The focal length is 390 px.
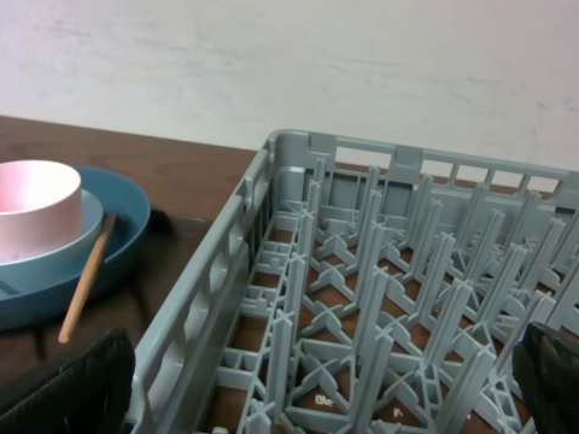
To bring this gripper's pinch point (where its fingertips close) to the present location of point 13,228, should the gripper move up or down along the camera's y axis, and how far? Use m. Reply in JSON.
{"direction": "up", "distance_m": 0.027}

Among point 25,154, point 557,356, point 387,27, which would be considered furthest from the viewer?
point 25,154

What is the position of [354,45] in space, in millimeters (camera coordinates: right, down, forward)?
(89, -234, 525)

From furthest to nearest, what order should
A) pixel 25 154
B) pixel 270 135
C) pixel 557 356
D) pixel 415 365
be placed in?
pixel 25 154
pixel 270 135
pixel 415 365
pixel 557 356

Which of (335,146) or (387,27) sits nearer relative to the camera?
(335,146)

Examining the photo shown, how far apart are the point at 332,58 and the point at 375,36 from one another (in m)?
0.06

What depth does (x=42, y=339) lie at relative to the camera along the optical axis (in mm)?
292

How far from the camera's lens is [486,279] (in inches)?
14.22

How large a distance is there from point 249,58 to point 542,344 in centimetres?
55.0

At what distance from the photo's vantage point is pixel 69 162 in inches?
21.24

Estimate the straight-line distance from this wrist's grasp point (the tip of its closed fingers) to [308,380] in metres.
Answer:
0.18

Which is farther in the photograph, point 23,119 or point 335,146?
point 23,119

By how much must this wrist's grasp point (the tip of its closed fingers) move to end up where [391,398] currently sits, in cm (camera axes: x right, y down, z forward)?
(6.0, 8.5, 15.8)

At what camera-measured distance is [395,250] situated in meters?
0.39

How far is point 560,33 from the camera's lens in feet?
1.56

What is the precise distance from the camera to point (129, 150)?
0.59m

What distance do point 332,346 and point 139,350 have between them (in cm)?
14.8

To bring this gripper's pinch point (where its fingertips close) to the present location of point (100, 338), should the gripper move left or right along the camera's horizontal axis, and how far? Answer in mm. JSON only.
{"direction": "left", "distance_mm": 48}

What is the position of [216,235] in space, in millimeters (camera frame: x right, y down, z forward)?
(-45, 12, 250)

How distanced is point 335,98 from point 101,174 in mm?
326

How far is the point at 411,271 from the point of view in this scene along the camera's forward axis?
1.197 feet

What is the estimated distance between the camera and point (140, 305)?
1.068 ft

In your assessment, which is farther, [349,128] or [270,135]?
[349,128]

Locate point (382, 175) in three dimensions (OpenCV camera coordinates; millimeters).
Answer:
(105, -46, 430)

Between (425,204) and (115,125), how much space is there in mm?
498

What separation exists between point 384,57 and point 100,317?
1.502 ft

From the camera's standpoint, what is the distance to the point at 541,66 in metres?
0.50
